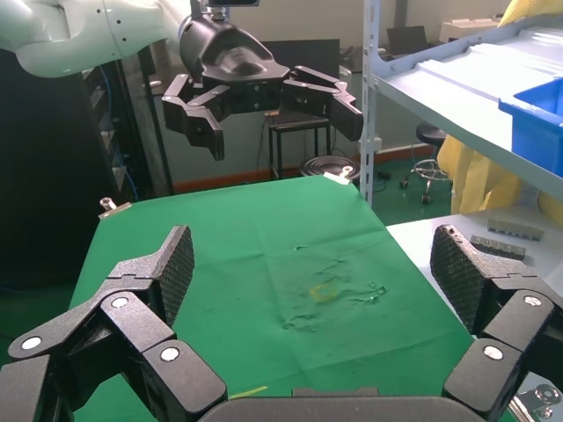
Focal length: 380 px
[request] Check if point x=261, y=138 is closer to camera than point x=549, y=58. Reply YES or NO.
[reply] NO
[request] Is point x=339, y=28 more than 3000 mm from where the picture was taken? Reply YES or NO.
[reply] NO
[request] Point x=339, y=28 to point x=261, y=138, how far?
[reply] 866 mm
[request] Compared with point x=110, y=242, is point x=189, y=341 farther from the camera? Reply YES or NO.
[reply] NO
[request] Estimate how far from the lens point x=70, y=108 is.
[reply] 1615 mm
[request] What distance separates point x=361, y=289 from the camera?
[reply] 621 mm
